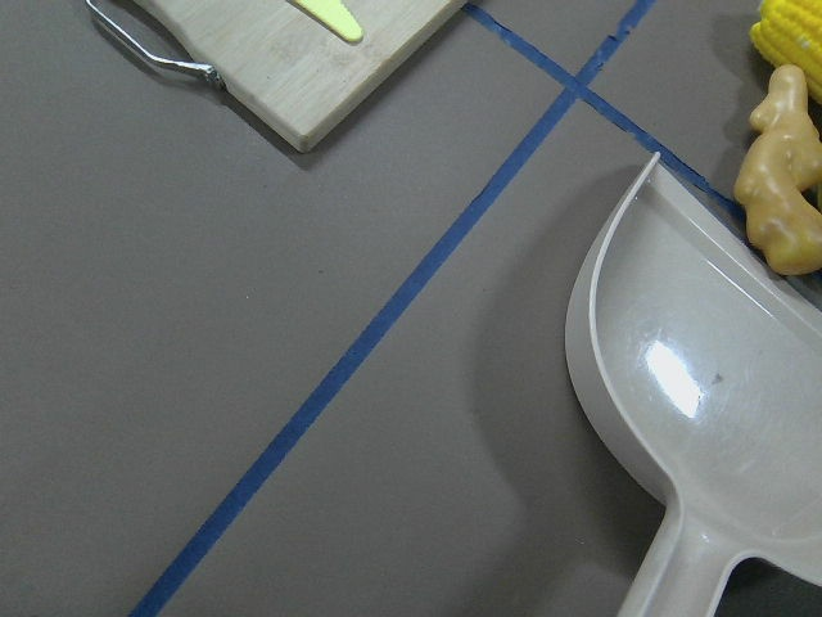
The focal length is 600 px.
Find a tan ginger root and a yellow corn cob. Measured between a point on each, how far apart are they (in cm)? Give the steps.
Tan ginger root: pixel (784, 161), depth ≈ 34.2 cm
Yellow corn cob: pixel (786, 35), depth ≈ 35.5 cm
Offset in the image plane ≈ 8.0 cm
Depth offset = 35.5 - 34.2 = 1.3 cm
Straight-line distance = sqrt(offset in the image plane^2 + depth offset^2) = sqrt(8.0^2 + 1.3^2) = 8.1 cm
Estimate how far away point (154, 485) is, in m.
0.276
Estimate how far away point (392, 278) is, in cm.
31.6
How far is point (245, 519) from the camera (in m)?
0.278
